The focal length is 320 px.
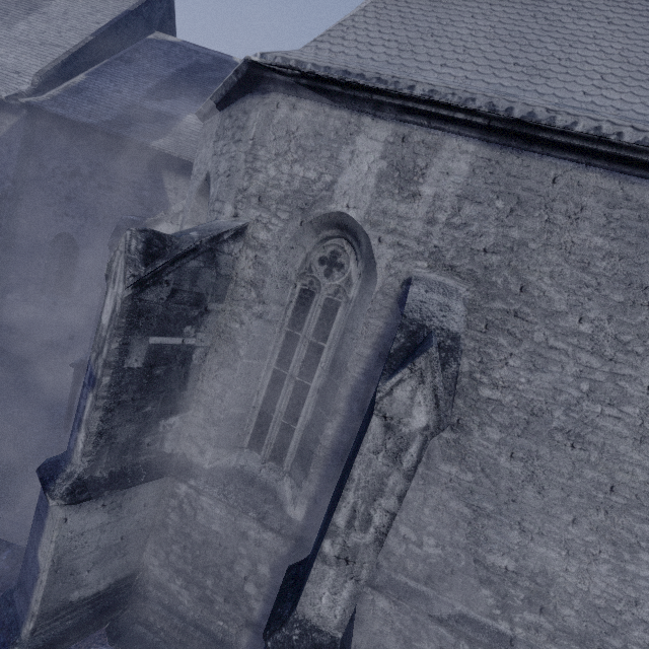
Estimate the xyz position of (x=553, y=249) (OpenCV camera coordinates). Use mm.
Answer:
(2378, -775, 3375)

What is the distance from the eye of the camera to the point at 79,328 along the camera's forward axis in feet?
32.7

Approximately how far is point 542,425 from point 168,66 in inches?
570

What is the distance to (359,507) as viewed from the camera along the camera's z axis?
2.86 metres

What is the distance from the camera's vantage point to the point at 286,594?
338cm

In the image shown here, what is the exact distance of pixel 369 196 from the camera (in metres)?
3.80

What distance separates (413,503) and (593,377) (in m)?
2.43

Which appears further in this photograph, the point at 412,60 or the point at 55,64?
the point at 55,64

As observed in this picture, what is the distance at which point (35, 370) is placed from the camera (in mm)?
9820

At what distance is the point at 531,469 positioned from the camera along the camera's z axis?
11.7 feet

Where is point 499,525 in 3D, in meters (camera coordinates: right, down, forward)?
(2.00, 2.30, 3.71)

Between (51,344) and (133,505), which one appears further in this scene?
(51,344)

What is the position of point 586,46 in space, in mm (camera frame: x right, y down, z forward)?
(3392, -3602, 4199)

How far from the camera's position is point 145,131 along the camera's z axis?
9.00 m

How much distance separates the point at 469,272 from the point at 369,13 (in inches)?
166

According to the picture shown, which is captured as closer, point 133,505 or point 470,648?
point 470,648

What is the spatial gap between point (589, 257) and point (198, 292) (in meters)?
4.31

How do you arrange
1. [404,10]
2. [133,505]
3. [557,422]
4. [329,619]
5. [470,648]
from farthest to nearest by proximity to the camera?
[404,10] → [133,505] → [470,648] → [557,422] → [329,619]

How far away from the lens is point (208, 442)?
4598 millimetres

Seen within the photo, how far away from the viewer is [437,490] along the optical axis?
3.85m

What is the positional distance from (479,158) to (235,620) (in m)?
6.65

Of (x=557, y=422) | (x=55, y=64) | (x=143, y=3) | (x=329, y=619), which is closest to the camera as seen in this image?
(x=329, y=619)

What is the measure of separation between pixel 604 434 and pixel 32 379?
12.8 meters
